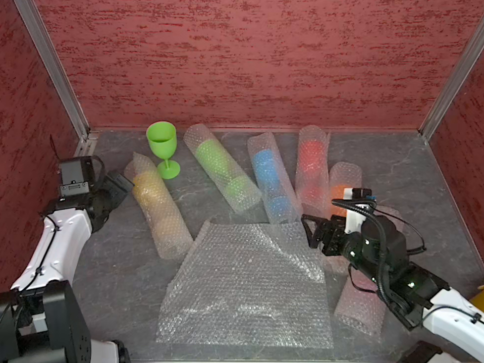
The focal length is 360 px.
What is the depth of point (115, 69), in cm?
107.3
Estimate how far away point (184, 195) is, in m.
1.06
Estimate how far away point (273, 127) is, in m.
1.26
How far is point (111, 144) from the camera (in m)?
1.20
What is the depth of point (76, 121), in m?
1.23
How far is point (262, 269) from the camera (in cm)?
92.0
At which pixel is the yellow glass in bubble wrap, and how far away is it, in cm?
(171, 230), 89.6 cm
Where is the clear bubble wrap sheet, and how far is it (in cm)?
(233, 275), 90.6 cm
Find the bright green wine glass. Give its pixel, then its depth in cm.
(162, 135), 104.3 cm
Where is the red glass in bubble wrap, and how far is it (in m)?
(312, 168), 1.039 m
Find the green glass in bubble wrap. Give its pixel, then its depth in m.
(238, 191), 0.984 m
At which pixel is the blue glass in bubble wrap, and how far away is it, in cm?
(279, 194), 97.6 cm
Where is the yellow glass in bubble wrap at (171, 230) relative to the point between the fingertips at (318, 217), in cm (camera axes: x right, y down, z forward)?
-34.8, 4.6, 9.1
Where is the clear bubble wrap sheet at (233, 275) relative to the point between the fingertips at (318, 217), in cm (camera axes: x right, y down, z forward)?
-19.2, 16.1, 10.0
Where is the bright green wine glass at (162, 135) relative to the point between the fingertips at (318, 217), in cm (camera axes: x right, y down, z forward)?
-40.0, -20.3, 23.7
